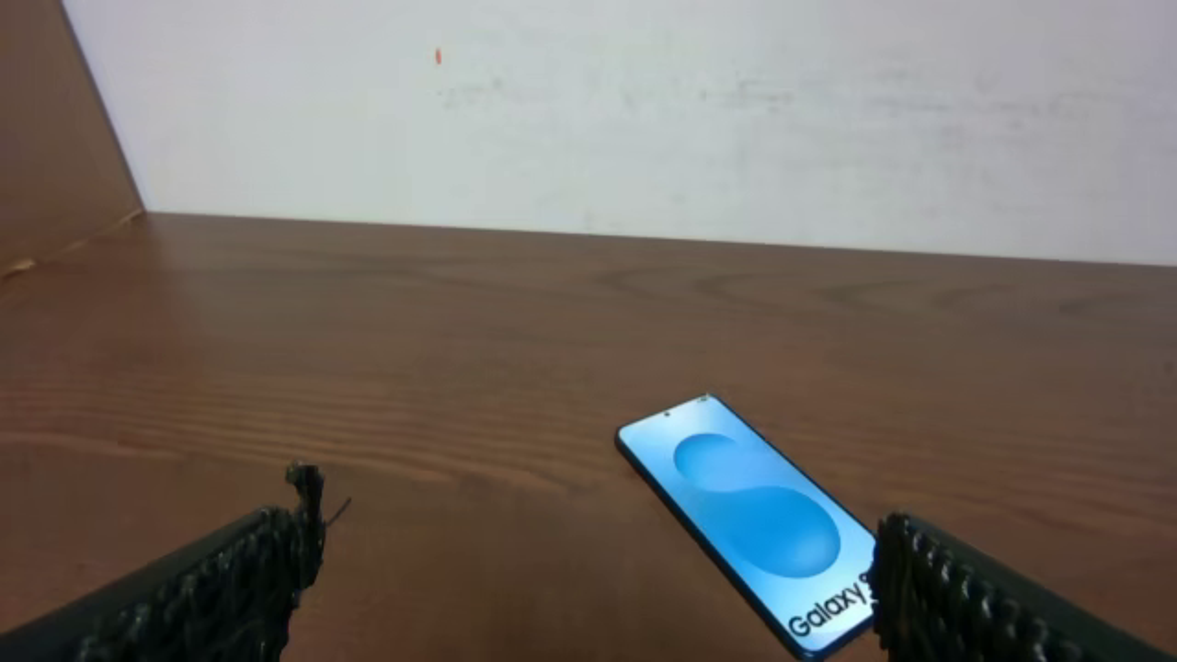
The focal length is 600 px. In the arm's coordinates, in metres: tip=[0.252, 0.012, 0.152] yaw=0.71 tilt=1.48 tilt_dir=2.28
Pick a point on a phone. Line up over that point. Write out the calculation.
Phone: at (782, 539)
Spot straight below the gripper: below the image
Error right in the image ≈ 0.095 m
Error up in the image ≈ 0.128 m
Image right, in the arm's axes = (cos(yaw), sin(yaw)) = (cos(0.71), sin(0.71)) = (0.758, 0.652)
Image up, in the arm's axes = (-sin(yaw), cos(yaw)) = (-0.652, 0.758)
Move = error right × image right + error up × image up = 0.095 × (0.758, 0.652) + 0.128 × (-0.652, 0.758) = (-0.011, 0.159) m
Target = tip + move = (0.252, 0.012) + (-0.011, 0.159) = (0.241, 0.171) m
Length of the move = √((-0.011)² + 0.159²) = 0.159 m
Already lined up (within 0.02 m)? 0.159 ≥ 0.02, so no
